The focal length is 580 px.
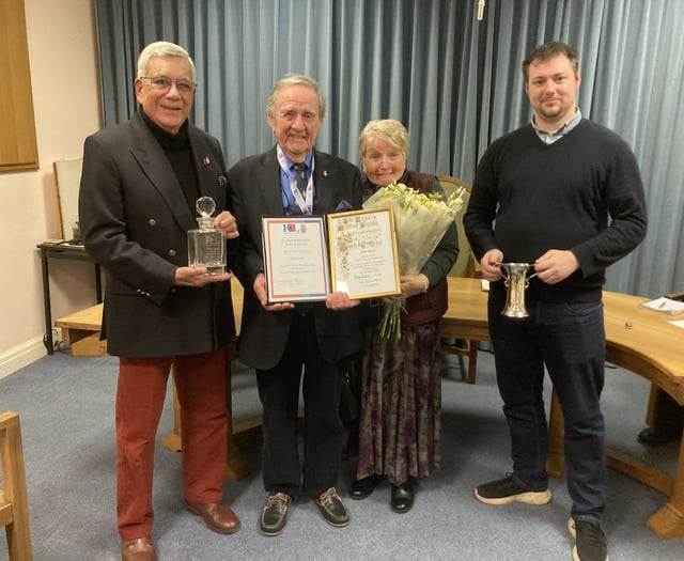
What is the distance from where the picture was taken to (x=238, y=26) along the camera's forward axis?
3.94 meters

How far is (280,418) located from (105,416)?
4.54 feet

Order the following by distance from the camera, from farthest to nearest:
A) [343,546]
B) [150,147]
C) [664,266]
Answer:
1. [664,266]
2. [343,546]
3. [150,147]

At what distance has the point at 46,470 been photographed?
252 cm

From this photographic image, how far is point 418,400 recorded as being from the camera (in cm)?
221

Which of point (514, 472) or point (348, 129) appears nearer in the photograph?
point (514, 472)

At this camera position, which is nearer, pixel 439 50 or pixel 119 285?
pixel 119 285

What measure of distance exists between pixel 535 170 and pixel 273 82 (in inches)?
101

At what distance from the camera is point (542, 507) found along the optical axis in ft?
7.61

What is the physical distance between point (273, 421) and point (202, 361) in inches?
13.5

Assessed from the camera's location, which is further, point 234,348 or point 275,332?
point 234,348

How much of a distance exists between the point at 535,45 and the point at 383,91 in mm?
978

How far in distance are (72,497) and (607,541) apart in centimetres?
208

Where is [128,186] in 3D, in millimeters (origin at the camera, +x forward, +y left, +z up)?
(1712, 632, 279)

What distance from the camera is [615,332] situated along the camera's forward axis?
2.24 meters

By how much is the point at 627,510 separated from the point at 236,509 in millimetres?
1556

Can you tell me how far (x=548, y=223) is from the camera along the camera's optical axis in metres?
1.86

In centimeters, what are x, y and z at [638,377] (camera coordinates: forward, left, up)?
(362, -186, -61)

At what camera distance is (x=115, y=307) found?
5.86 ft

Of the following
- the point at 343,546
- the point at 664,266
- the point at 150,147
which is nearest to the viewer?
the point at 150,147

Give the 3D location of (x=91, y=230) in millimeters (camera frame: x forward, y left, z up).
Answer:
(1696, 736, 147)

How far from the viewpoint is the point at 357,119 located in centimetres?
380

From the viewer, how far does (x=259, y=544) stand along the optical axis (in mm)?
2084
